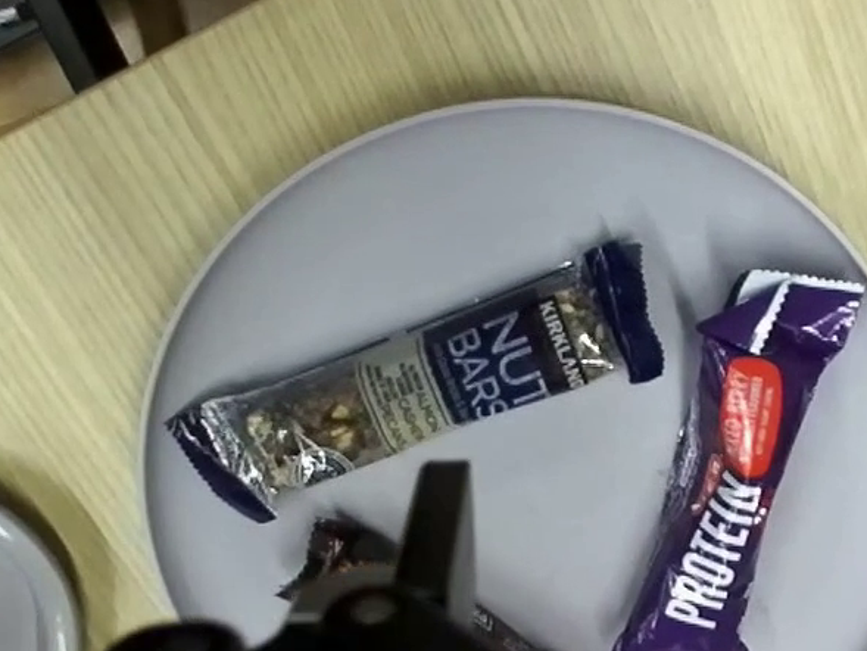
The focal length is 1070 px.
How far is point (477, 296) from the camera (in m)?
0.35
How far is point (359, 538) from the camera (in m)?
0.37
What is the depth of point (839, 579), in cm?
38.3
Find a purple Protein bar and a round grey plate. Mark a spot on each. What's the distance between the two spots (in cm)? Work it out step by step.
Purple Protein bar: at (776, 335), depth ≈ 33.2 cm
Round grey plate: at (462, 199), depth ≈ 34.1 cm
Gap across the image ≈ 10.7 cm
Depth gap = 34.1 - 33.2 = 0.9 cm
Total distance = sqrt(gap across the image^2 + depth gap^2) = sqrt(10.7^2 + 0.9^2) = 10.7 cm
